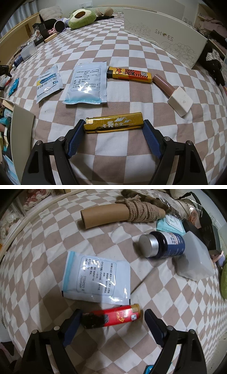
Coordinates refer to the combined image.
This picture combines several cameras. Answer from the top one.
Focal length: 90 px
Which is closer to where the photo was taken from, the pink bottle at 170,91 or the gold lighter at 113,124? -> gold lighter
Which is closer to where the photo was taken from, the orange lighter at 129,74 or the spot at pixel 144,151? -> spot at pixel 144,151
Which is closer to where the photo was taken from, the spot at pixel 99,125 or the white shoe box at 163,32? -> spot at pixel 99,125
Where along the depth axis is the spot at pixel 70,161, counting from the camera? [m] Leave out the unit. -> 0.082
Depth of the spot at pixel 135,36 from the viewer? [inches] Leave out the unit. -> 10.4
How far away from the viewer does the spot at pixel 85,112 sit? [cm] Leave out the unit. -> 11.9
